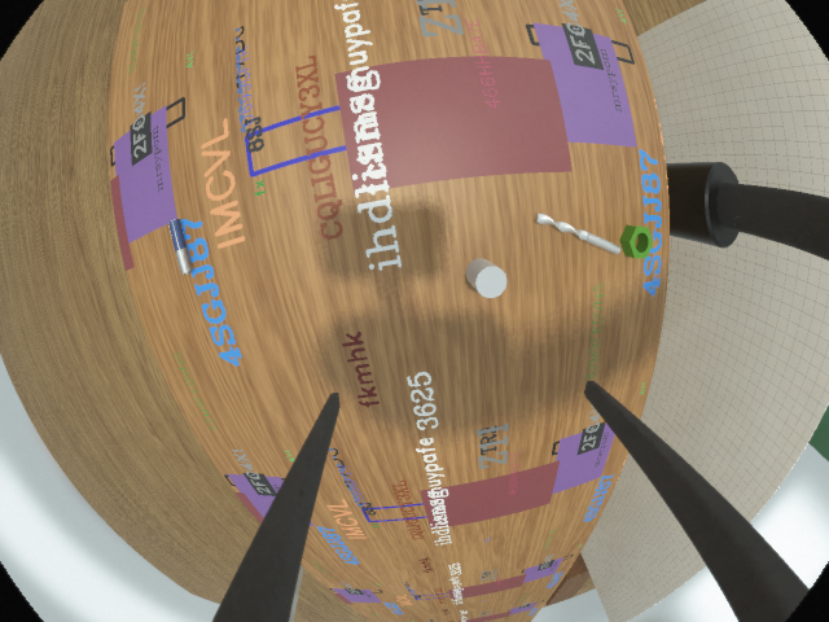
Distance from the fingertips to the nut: 222 mm.
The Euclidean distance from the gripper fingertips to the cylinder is 107 mm.
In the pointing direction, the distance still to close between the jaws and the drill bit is 126 mm.
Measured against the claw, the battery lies left.
